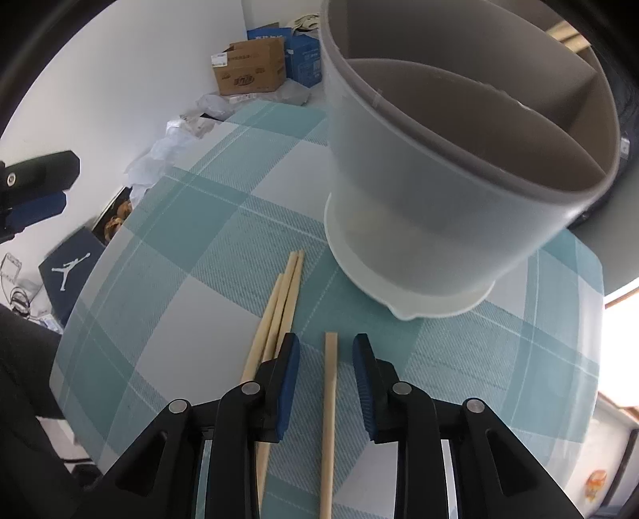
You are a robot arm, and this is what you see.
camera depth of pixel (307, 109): 0.21 metres
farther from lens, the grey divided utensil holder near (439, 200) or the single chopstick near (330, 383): the single chopstick
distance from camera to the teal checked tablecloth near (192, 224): 0.16 metres
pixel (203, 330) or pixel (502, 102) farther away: pixel (203, 330)
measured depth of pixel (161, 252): 0.15 metres
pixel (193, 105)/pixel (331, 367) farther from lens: pixel (193, 105)
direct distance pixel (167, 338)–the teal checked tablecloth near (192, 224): 0.08 metres
